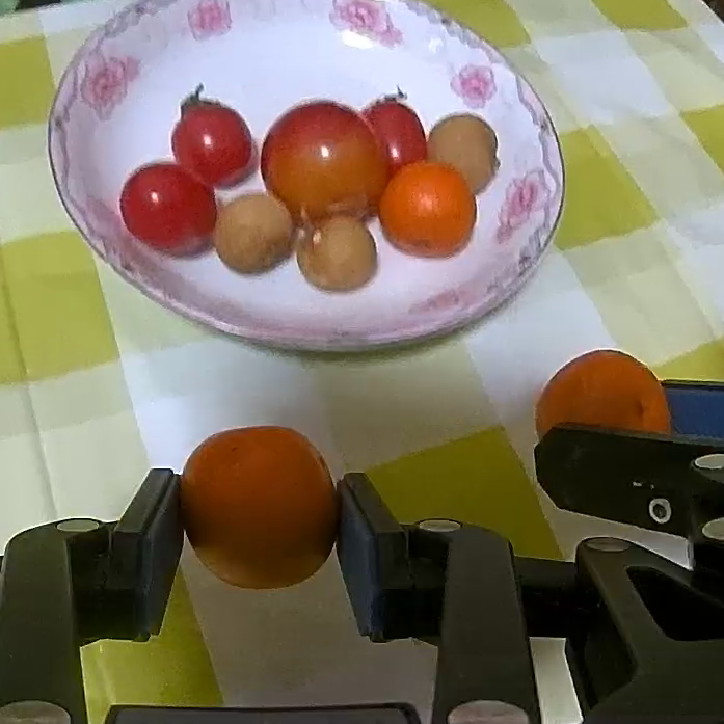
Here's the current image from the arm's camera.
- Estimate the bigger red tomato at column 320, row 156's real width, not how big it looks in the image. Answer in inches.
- 1.6 inches.
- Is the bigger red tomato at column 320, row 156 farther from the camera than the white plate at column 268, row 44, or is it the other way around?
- The white plate.
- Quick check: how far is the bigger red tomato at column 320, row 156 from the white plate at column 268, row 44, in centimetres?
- 9.3 centimetres.
